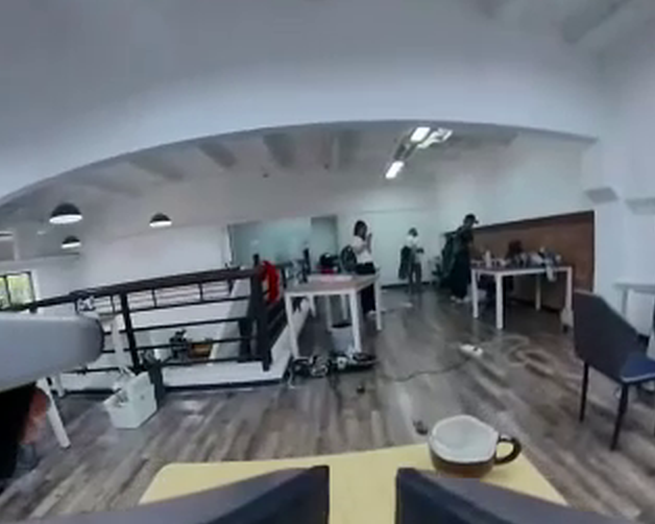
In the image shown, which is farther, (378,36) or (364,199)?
(364,199)

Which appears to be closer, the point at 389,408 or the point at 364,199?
the point at 389,408

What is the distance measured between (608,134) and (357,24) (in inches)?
116.30

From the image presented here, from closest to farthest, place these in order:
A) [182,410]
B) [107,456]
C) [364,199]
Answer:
[107,456] → [182,410] → [364,199]

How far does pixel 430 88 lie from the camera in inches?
109.67

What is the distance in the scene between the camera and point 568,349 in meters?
2.692

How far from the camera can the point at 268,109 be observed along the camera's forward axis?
2780mm

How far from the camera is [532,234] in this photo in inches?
189.19

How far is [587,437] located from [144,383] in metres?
3.393

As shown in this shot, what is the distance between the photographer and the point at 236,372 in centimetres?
300.1

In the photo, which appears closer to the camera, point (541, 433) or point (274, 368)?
point (541, 433)

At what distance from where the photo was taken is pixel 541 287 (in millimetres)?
4661

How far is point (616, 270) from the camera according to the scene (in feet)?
9.366

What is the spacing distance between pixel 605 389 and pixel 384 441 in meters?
1.851

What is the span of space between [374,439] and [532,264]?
11.979 ft

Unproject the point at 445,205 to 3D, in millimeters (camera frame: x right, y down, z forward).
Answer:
(2225, -1124, 5812)

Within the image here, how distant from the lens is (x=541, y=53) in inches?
109.61

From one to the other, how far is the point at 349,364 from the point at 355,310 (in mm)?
584

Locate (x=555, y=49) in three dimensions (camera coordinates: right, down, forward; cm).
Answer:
(245.2, -253.5, 277.9)

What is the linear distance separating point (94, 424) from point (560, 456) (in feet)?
11.748

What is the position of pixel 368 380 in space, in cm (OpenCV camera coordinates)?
(35.1, 105.3, 264.5)

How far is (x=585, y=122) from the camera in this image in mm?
2762

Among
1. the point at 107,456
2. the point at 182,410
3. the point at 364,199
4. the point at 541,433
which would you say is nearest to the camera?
the point at 541,433
